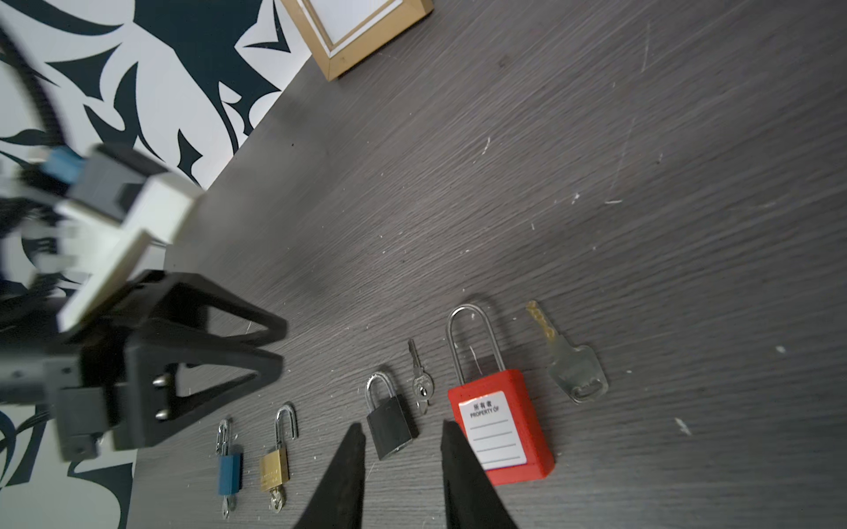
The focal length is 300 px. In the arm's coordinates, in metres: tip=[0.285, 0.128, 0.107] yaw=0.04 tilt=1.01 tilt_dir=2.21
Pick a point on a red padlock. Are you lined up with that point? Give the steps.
Red padlock: at (501, 430)
Going straight down, the gripper lands at: (502, 412)
Offset right in the image ≈ -0.001 m
Offset up in the image ≈ -0.008 m
Image right, in the arm's axes = (cos(yaw), sin(yaw)) = (cos(0.04), sin(0.04)) = (0.999, 0.040)
Image up, in the arm's axes = (-sin(yaw), cos(yaw)) = (-0.040, 0.999)
Move = offset right × image right + offset up × image up = -0.001 × (0.999, 0.040) + (-0.008) × (-0.040, 0.999) = (-0.001, -0.008) m
Goal = tip + move = (0.285, 0.128) + (-0.001, -0.008) = (0.284, 0.120) m
Length of the move = √((-0.001)² + (-0.008)²) = 0.008 m
Lined up (within 0.02 m)? 0.008 < 0.02, so yes
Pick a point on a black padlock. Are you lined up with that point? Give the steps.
Black padlock: at (391, 428)
Going straight down, the gripper lands at: (502, 412)
Offset right in the image ≈ -0.082 m
Offset up in the image ≈ -0.016 m
Image right, in the arm's axes = (cos(yaw), sin(yaw)) = (cos(0.04), sin(0.04)) = (0.999, 0.040)
Image up, in the arm's axes = (-sin(yaw), cos(yaw)) = (-0.040, 0.999)
Move = offset right × image right + offset up × image up = -0.082 × (0.999, 0.040) + (-0.016) × (-0.040, 0.999) = (-0.081, -0.019) m
Goal = tip + move = (0.285, 0.128) + (-0.081, -0.019) = (0.204, 0.109) m
Length of the move = √((-0.081)² + (-0.019)²) = 0.083 m
Lined up (within 0.02 m)? 0.083 ≥ 0.02, so no
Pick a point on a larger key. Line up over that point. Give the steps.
Larger key: at (567, 362)
Going straight down, the gripper lands at: (502, 412)
Offset right in the image ≈ 0.029 m
Offset up in the image ≈ 0.022 m
Image right, in the arm's axes = (cos(yaw), sin(yaw)) = (cos(0.04), sin(0.04)) = (0.999, 0.040)
Image up, in the arm's axes = (-sin(yaw), cos(yaw)) = (-0.040, 0.999)
Move = offset right × image right + offset up × image up = 0.029 × (0.999, 0.040) + 0.022 × (-0.040, 0.999) = (0.028, 0.023) m
Goal = tip + move = (0.285, 0.128) + (0.028, 0.023) = (0.313, 0.151) m
Length of the move = √(0.028² + 0.023²) = 0.036 m
Already lined up (within 0.02 m)? 0.036 ≥ 0.02, so no
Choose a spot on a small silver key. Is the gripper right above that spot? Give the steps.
Small silver key: at (420, 380)
Going straight down, the gripper lands at: (502, 412)
Offset right in the image ≈ -0.066 m
Offset up in the image ≈ 0.013 m
Image right, in the arm's axes = (cos(yaw), sin(yaw)) = (cos(0.04), sin(0.04)) = (0.999, 0.040)
Image up, in the arm's axes = (-sin(yaw), cos(yaw)) = (-0.040, 0.999)
Move = offset right × image right + offset up × image up = -0.066 × (0.999, 0.040) + 0.013 × (-0.040, 0.999) = (-0.066, 0.010) m
Goal = tip + move = (0.285, 0.128) + (-0.066, 0.010) = (0.219, 0.138) m
Length of the move = √((-0.066)² + 0.010²) = 0.067 m
Lined up (within 0.02 m)? 0.067 ≥ 0.02, so no
